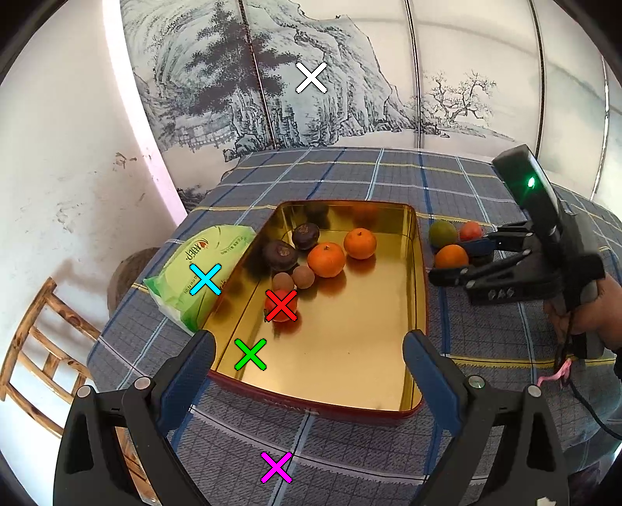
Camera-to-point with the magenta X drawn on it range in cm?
Approximately 13.5 cm
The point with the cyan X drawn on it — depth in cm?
Approximately 22.5 cm
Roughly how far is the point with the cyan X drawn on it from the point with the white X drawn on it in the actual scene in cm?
Approximately 68.9 cm
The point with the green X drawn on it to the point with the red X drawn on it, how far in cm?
Approximately 5.7 cm
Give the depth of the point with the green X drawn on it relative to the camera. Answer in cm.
Approximately 21.5 cm
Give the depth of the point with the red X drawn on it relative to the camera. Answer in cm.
Approximately 22.0 cm
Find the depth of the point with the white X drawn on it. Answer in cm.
Approximately 56.9 cm
